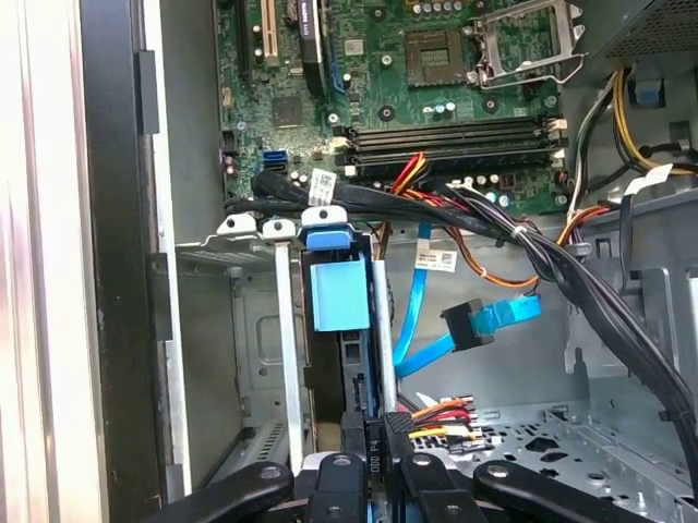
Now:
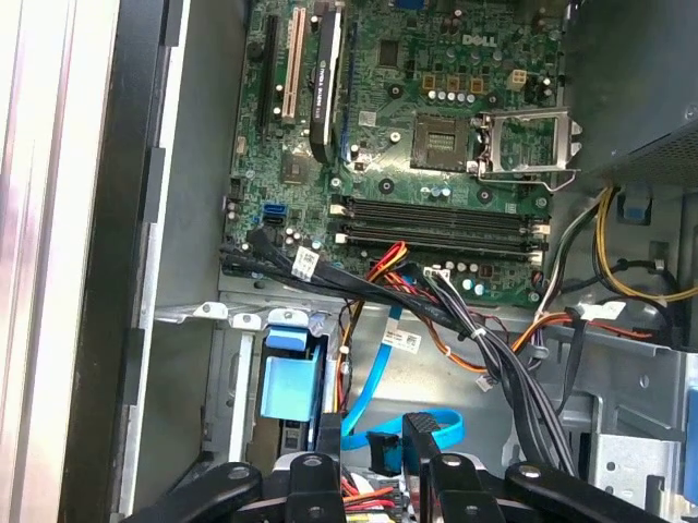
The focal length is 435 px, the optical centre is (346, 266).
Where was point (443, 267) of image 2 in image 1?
[463, 182]
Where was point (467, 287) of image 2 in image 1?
[491, 199]
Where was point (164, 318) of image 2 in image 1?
[185, 245]
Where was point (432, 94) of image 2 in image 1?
[417, 8]
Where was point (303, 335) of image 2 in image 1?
[345, 232]
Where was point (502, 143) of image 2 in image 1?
[498, 47]
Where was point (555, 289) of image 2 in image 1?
[582, 186]
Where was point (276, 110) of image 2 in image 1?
[257, 52]
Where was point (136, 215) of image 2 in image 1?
[136, 123]
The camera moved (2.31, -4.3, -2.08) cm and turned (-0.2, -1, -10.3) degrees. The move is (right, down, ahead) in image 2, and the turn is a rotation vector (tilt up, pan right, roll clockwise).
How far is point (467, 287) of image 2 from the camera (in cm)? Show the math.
Match in image 1: (491, 199)
Lens distortion: small
Without the rotation = (491, 199) rotated by (0.2, 1, 10.3) degrees = (509, 225)
Shift in y = 225 - 287 = -62 px
Pixels from centre = 225 - 266 = -41 px
Depth = (focal length * move down - pixels from centre * move ahead) / shift = (435 * (-4.3) - (-41) * (-2.08)) / (-62) = (-1870.5 - 85.28) / (-62) = -1955.78 / (-62) = 31.5 cm
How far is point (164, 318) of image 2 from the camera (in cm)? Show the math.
Match in image 1: (185, 245)
Lens distortion: small
Without the rotation = (185, 245) rotated by (0.2, 1, 10.3) degrees = (200, 216)
Shift in y = 216 - 318 = -102 px
Pixels from centre = 216 - 266 = -50 px
Depth = (focal length * move down - pixels from centre * move ahead) / shift = (435 * (-4.3) - (-50) * (-2.08)) / (-102) = (-1870.5 - 104) / (-102) = -1974.5 / (-102) = 19.4 cm
